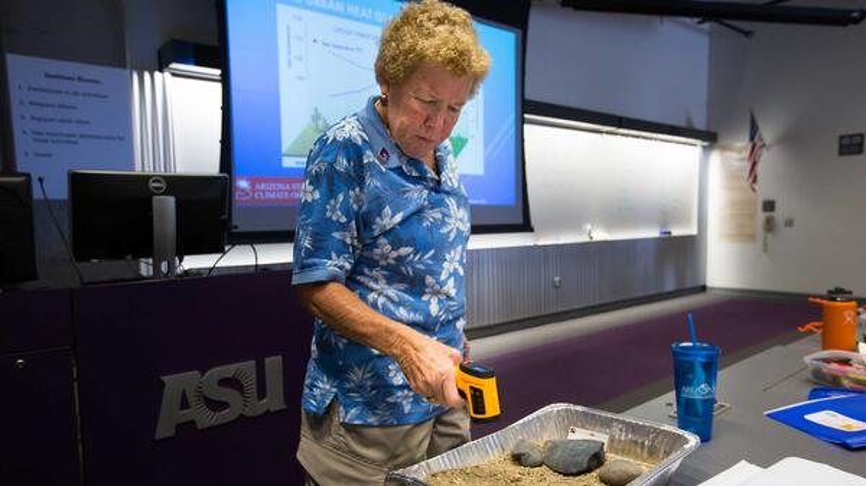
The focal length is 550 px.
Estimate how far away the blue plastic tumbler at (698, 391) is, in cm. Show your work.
Edge pixels: (706, 342), (702, 442)
Physical size ≈ 16.4 cm
Apparent size = √((706 − 702)² + (442 − 342)²) = 100 px
Depth = focal length × physical size / apparent size = 550 × 16.4 / 100 = 90.2 cm
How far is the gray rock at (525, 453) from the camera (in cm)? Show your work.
Edge pixels: (510, 453), (543, 453)
Physical size ≈ 4.7 cm
Apparent size = 543 − 510 = 33 px
Depth = focal length × physical size / apparent size = 550 × 4.7 / 33 = 78.3 cm
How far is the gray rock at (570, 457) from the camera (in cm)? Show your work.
Edge pixels: (542, 457), (605, 459)
Physical size ≈ 8.5 cm
Apparent size = √((605 − 542)² + (459 − 457)²) = 63 px
Depth = focal length × physical size / apparent size = 550 × 8.5 / 63 = 74.2 cm
